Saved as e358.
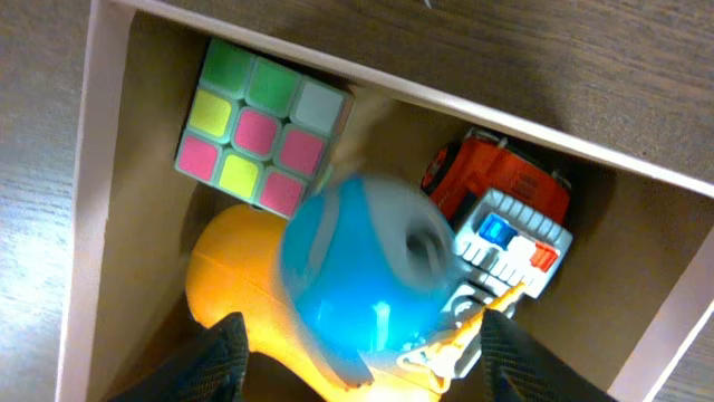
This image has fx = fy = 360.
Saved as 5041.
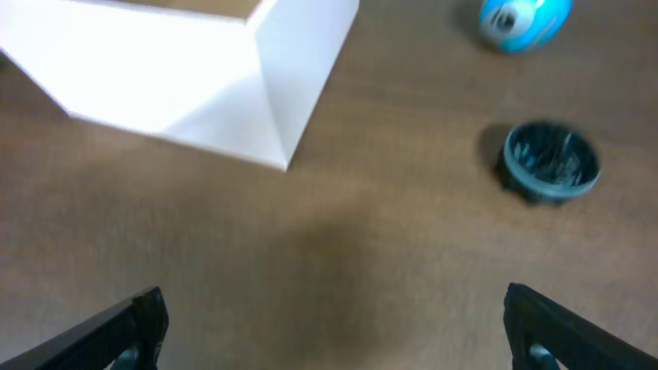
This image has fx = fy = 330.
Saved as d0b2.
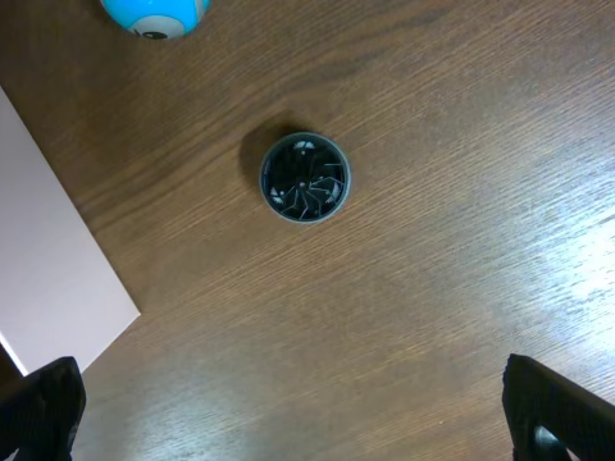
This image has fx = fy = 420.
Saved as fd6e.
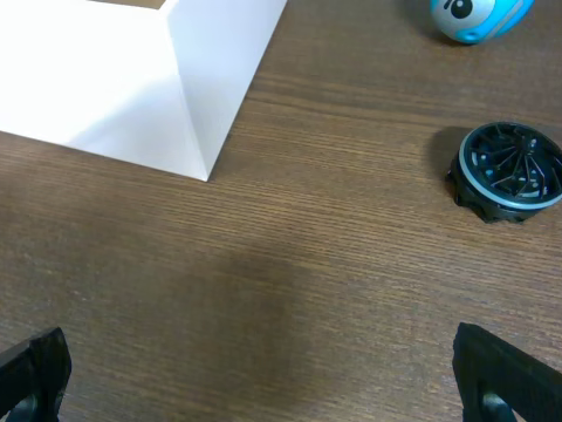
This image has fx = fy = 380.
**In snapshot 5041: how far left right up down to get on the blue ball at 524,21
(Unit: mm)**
That's 139mm to the right and 79mm up.

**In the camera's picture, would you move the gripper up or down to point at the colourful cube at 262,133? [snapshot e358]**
In the picture, up.

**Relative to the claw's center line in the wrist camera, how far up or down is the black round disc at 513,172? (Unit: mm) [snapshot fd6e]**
It's 10mm up.

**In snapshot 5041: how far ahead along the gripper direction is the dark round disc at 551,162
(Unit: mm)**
Around 108mm forward.

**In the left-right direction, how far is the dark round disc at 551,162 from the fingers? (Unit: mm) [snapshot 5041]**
It's 129mm to the right.

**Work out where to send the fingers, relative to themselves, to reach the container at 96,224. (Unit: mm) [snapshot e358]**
88mm to the left, 13mm up and 35mm forward from the fingertips.

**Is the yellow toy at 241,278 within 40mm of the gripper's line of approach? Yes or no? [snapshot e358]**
no

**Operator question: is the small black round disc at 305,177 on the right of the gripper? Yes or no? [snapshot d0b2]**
yes

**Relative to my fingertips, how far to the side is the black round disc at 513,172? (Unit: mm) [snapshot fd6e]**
Should be 130mm to the right.

